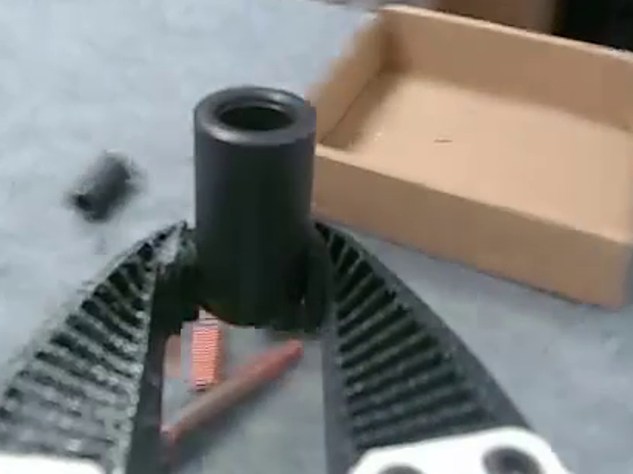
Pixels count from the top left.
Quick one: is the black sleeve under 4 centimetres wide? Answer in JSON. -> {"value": true}
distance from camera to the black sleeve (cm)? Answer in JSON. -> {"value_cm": 11.0}
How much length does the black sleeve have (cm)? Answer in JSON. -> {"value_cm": 4.2}
